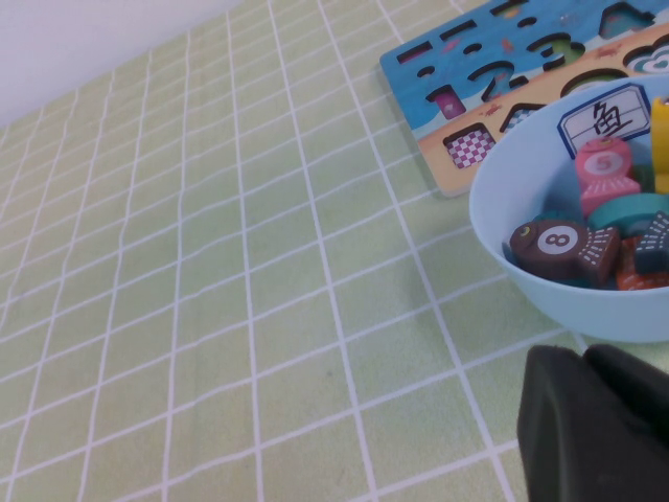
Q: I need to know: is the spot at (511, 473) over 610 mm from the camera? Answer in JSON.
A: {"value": false}
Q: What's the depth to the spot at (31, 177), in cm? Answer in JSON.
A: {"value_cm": 68.3}
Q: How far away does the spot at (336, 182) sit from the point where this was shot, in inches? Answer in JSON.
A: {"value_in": 17.7}
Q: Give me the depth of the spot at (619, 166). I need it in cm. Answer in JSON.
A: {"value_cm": 30.7}
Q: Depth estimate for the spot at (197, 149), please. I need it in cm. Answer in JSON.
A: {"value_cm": 57.2}
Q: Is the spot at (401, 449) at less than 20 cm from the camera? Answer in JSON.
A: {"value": false}
